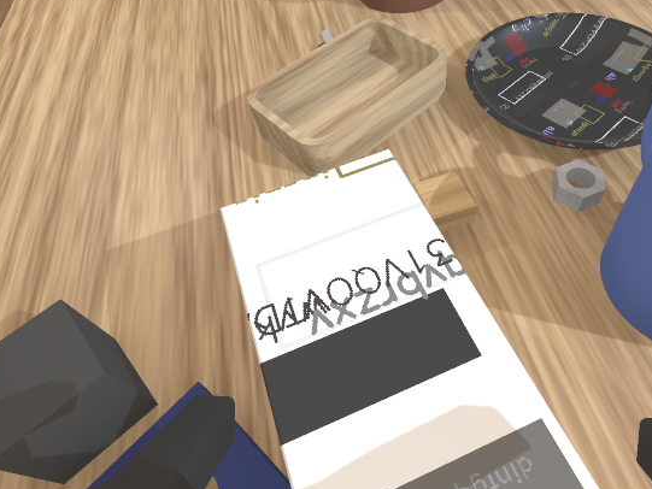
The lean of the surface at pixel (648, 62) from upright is 55°.
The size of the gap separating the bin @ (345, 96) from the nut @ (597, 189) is 10.4 cm.
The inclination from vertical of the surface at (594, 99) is 90°.
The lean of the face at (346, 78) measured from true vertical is 90°.
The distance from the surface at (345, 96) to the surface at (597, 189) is 18.3 cm.
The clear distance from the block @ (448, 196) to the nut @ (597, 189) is 5.0 cm.
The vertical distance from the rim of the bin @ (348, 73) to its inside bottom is 2.4 cm.
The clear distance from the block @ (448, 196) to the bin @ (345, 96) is 5.1 cm.
